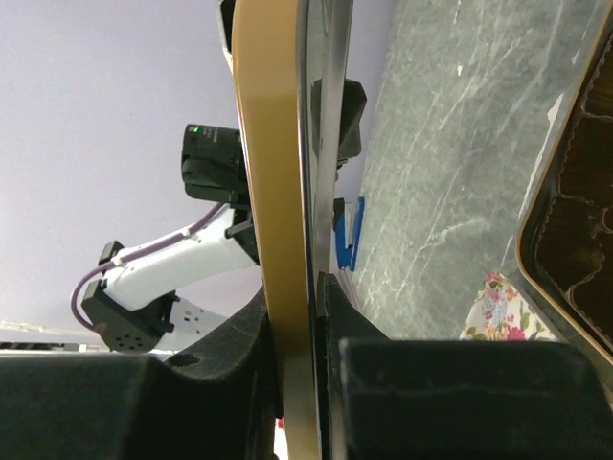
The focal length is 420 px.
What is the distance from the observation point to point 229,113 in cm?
78.2

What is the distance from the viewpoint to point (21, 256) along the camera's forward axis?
0.888m

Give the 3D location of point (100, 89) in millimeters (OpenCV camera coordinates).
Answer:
(-369, -251, 753)

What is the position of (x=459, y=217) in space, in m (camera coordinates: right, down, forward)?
(0.159, -0.013, 0.426)

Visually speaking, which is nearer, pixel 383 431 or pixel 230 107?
pixel 383 431

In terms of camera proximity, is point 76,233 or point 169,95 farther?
point 76,233

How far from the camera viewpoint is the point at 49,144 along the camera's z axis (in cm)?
79.2

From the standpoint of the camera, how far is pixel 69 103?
30.01 inches

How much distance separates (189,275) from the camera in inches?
18.71

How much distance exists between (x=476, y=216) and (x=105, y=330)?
440mm

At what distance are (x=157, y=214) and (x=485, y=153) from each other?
670 millimetres

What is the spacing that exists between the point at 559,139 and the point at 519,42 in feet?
0.596

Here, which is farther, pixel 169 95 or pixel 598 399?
pixel 169 95

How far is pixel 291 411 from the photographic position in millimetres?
113

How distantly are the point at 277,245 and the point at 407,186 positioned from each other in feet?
1.692

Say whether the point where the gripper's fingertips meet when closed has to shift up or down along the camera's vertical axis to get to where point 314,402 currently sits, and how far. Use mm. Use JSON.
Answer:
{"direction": "down", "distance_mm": 28}

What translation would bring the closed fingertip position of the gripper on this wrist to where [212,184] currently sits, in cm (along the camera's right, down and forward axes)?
(-8.8, -6.0, 24.1)

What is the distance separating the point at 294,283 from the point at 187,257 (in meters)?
0.385

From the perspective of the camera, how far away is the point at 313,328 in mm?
104

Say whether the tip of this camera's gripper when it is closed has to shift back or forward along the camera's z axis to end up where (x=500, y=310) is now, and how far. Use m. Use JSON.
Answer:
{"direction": "forward", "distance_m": 0.189}

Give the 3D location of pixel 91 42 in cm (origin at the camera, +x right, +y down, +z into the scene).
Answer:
(-36.8, -32.1, 72.1)

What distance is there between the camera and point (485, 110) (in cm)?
39.3

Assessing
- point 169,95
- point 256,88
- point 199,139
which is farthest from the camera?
point 169,95

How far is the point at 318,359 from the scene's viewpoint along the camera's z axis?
0.107 metres

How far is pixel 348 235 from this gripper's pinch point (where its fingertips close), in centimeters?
72.8

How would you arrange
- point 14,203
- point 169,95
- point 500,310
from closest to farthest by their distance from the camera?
point 500,310 < point 169,95 < point 14,203

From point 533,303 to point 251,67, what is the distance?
0.288 metres
